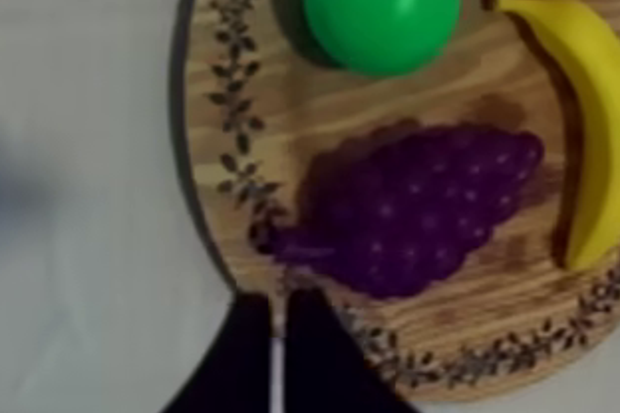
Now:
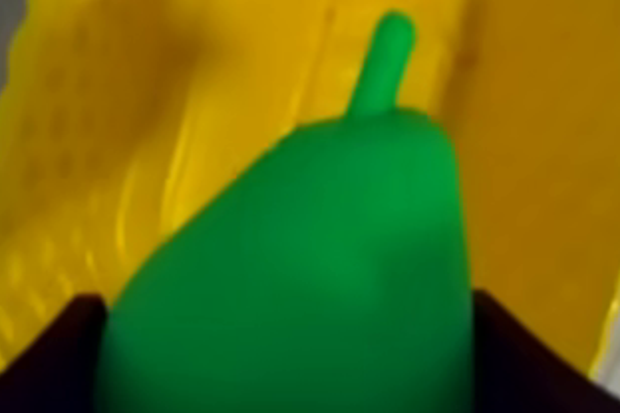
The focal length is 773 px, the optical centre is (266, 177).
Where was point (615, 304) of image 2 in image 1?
out of view
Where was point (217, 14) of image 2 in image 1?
out of view
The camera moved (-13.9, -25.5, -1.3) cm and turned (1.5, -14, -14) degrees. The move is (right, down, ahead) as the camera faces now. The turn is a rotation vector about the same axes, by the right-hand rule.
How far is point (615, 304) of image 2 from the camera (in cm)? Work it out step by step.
In image 1: out of view, so can't triangulate
Estimated depth ≈ 21.8 cm
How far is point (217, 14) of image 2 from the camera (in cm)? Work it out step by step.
In image 1: out of view, so can't triangulate
Estimated depth ≈ 29.5 cm
